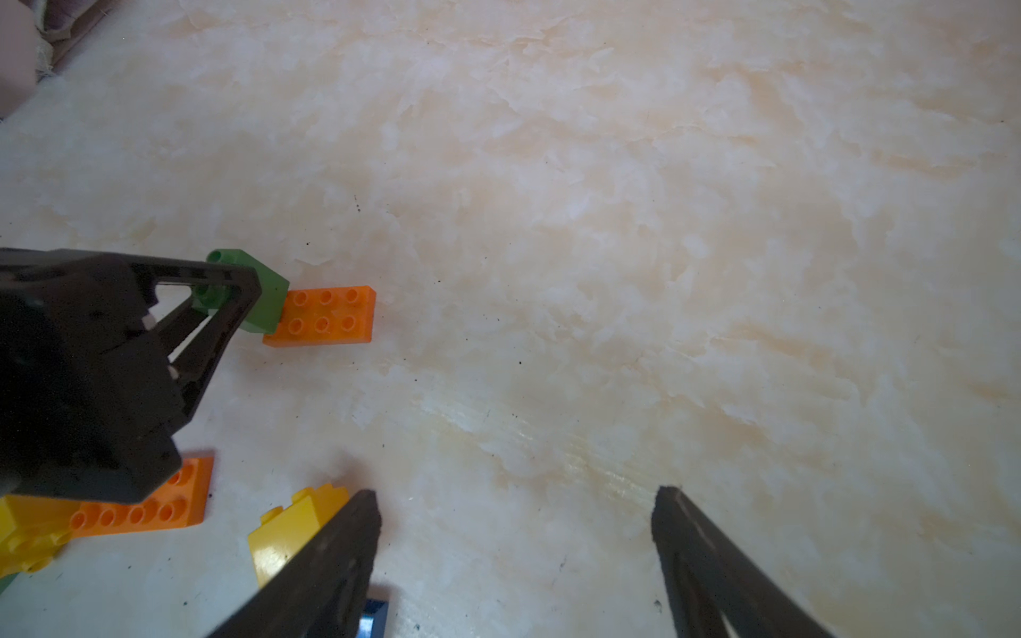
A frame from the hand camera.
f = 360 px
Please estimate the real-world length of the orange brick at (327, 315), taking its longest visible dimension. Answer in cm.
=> 5.5 cm
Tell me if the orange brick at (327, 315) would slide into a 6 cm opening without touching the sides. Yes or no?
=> yes
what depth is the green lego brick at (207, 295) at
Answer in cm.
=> 16.8 cm
